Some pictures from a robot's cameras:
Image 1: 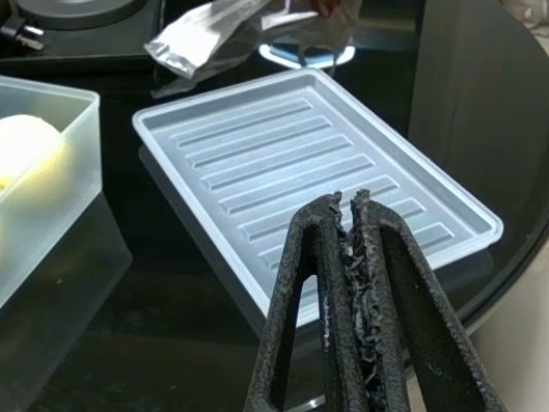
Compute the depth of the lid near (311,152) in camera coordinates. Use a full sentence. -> The distance from the camera to the lid near (311,152) is 54.1 cm.
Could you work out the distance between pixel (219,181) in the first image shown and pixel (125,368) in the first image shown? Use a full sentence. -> The distance separating pixel (219,181) in the first image shown and pixel (125,368) in the first image shown is roughly 17.4 cm.
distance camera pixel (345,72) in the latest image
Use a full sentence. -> Pixel (345,72) in the latest image sits 64.0 cm from the camera.
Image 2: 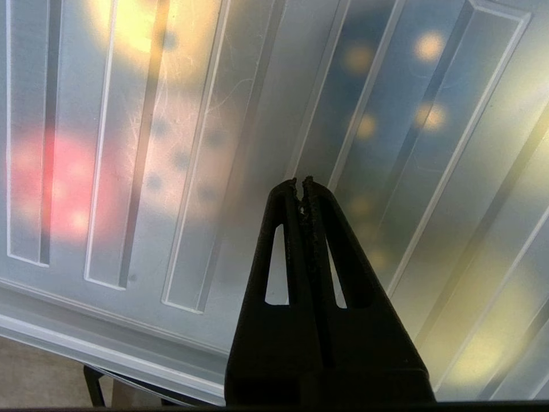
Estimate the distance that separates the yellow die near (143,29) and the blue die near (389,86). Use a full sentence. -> The blue die near (389,86) lies at a distance from the yellow die near (143,29) of about 8.6 cm.
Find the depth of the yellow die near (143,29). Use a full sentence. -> Measured from the camera, the yellow die near (143,29) is 12.4 cm away.
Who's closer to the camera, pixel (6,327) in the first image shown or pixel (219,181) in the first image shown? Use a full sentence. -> Out of pixel (6,327) in the first image shown and pixel (219,181) in the first image shown, closest to the camera is pixel (6,327) in the first image shown.
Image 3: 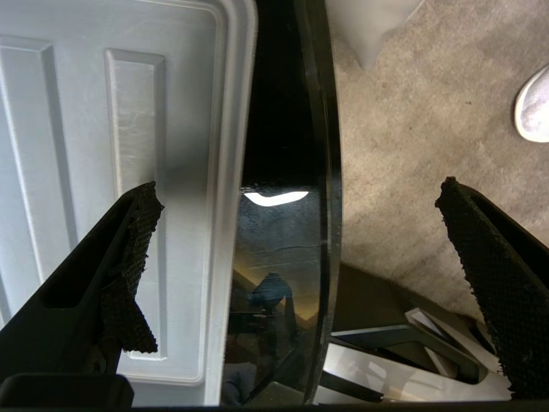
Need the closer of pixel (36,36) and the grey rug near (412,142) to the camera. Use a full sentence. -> In the comparison between pixel (36,36) and the grey rug near (412,142), the closer to the camera is pixel (36,36).
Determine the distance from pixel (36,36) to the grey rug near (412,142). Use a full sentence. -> Going straight from pixel (36,36) to the grey rug near (412,142) covers 53.5 cm.
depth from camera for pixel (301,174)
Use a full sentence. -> Pixel (301,174) lies at roughly 13.2 cm from the camera.
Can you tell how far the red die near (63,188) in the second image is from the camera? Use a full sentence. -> The range from the camera to the red die near (63,188) in the second image is 14.9 cm.
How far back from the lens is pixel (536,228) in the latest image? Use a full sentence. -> Pixel (536,228) in the latest image appears at a camera distance of 62.6 cm.
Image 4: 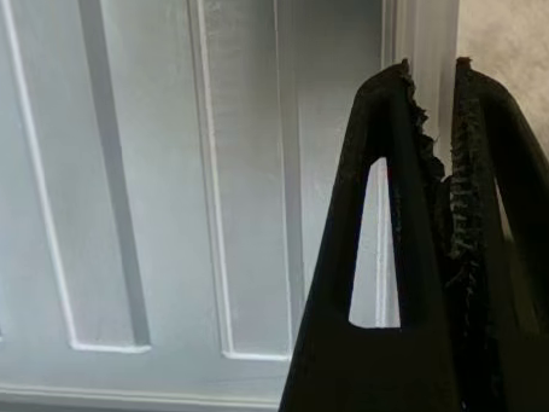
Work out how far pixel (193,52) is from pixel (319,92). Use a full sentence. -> The estimated distance from pixel (319,92) to pixel (193,52) is 2.9 cm.
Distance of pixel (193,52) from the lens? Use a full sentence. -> The z-distance from the camera to pixel (193,52) is 17.4 cm.
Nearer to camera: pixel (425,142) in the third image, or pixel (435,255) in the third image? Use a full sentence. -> Between pixel (425,142) in the third image and pixel (435,255) in the third image, the lens is nearest to pixel (425,142) in the third image.
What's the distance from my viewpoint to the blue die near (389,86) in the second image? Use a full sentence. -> Seen from the camera, the blue die near (389,86) in the second image lies at a depth of 12.6 cm.
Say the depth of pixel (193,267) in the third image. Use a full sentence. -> Pixel (193,267) in the third image sits 14.3 cm from the camera.
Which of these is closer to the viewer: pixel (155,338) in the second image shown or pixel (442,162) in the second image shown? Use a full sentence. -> Pixel (155,338) in the second image shown and pixel (442,162) in the second image shown differ in depth, and the closer of them is pixel (442,162) in the second image shown.
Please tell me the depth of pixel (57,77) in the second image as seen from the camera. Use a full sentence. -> Pixel (57,77) in the second image appears at a camera distance of 13.2 cm.
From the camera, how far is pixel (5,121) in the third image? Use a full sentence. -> By my estimate, pixel (5,121) in the third image is 11.0 cm from the camera.
